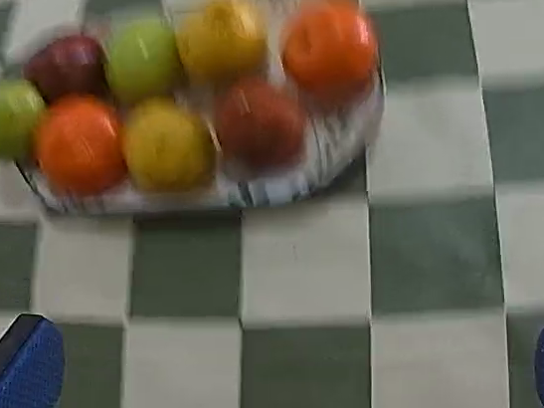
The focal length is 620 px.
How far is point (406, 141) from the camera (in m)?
0.386
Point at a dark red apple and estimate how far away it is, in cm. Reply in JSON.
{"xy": [66, 65], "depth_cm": 39.6}
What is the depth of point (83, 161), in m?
0.370
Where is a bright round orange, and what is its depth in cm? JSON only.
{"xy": [83, 132], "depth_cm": 37.1}
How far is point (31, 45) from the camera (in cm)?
50.0
